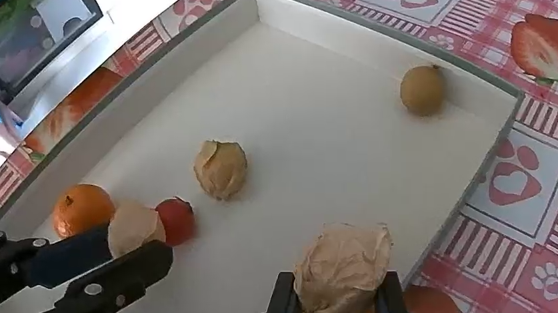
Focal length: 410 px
Q1. Q: distance between the small yellow round fruit at 425,82 and the red fruit at 176,215 (cm)? Roughly is fine.
A1. ~15 cm

